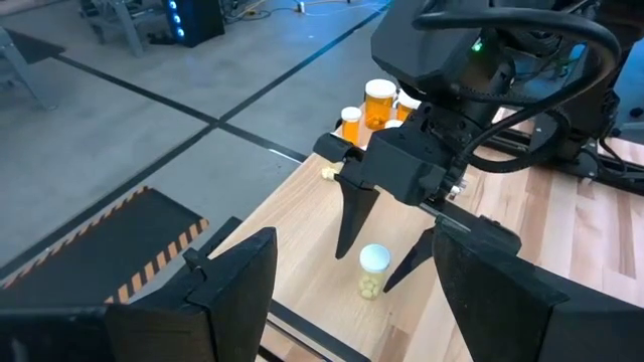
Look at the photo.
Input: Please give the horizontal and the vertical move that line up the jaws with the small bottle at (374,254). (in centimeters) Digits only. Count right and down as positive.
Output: +3.3, +10.1
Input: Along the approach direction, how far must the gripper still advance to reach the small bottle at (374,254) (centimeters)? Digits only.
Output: 15.2
